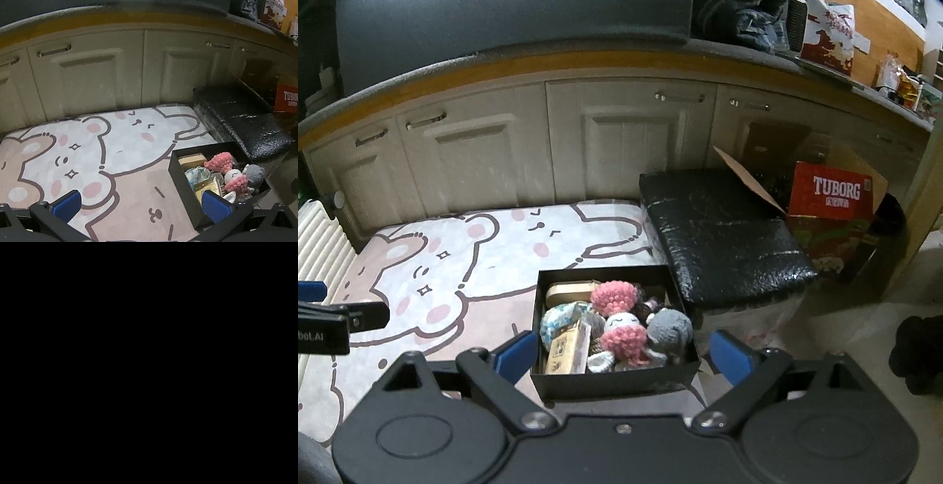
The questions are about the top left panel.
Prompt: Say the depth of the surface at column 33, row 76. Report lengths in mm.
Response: ~478 mm.

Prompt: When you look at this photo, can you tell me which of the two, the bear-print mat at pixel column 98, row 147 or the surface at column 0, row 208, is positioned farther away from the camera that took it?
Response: The bear-print mat at pixel column 98, row 147.

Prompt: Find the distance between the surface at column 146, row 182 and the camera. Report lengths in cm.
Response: ~41.7 cm.

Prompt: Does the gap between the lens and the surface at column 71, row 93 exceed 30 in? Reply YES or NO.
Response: NO.

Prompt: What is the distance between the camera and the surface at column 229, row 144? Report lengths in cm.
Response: ~46.9 cm.

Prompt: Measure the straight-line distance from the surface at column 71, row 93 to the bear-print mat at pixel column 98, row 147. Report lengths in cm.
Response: ~20.9 cm.

